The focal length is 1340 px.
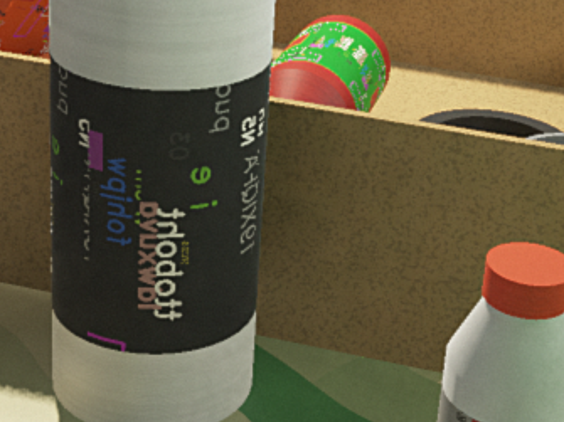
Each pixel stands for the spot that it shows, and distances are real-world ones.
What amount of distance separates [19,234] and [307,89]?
194mm

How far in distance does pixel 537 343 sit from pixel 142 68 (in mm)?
173

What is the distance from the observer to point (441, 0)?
3.132 ft

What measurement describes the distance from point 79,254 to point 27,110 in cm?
11.4

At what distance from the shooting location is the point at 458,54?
96.8cm

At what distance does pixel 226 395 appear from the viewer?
574 mm

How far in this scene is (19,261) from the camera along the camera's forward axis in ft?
2.170

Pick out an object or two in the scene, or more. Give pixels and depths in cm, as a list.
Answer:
- bottle (509, 406): 45.0 cm

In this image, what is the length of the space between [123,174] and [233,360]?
0.341ft

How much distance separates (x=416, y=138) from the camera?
0.574 meters

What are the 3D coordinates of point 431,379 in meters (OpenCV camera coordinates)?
(0.068, 0.077, 0.614)

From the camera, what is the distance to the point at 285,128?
1.935 ft

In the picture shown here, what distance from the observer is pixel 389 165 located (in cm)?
58.3

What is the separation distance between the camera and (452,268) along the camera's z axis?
1.953 feet

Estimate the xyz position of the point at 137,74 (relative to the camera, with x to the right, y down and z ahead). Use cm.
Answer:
(-5.3, -5.0, 49.3)
